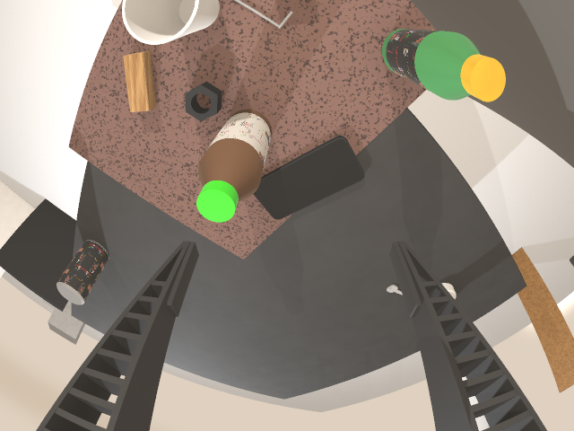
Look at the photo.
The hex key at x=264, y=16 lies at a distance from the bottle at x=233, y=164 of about 17.1 centimeters.
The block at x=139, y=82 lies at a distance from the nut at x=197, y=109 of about 8.1 centimeters.
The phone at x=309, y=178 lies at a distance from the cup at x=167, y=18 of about 25.6 centimeters.
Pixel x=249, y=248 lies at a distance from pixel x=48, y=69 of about 168.0 centimeters.
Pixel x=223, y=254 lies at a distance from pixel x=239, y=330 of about 27.6 centimeters.
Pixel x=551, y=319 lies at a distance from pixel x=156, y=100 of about 240.6 centimeters.
